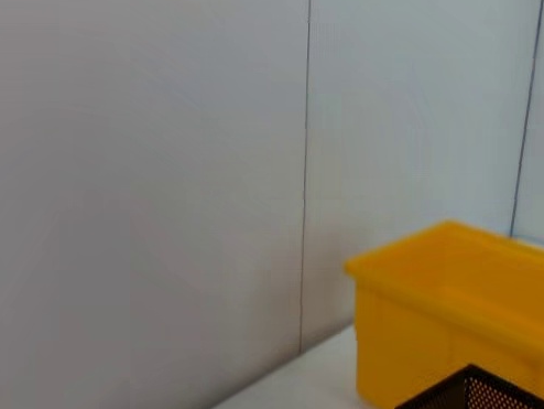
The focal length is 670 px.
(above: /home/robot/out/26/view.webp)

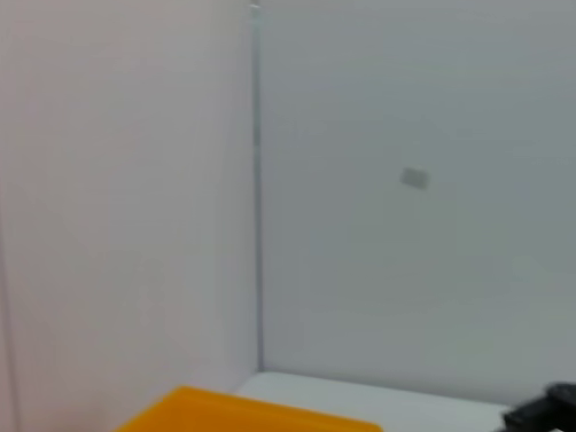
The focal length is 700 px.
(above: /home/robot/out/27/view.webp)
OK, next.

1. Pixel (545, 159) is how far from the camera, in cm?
74.8 cm
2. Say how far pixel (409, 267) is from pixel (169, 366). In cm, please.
30.0 cm
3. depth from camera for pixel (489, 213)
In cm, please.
78.0 cm
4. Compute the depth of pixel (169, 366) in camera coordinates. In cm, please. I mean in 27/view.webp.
72.4 cm
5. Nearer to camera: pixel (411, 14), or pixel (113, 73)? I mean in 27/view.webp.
pixel (113, 73)
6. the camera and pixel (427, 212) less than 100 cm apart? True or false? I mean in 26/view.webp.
true
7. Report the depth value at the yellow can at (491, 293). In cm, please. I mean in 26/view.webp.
57.4 cm
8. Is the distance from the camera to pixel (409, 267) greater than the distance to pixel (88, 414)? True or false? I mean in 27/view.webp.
true
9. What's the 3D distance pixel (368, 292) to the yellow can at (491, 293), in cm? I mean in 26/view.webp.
13.1 cm
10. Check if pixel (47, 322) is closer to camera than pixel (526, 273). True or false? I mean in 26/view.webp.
true
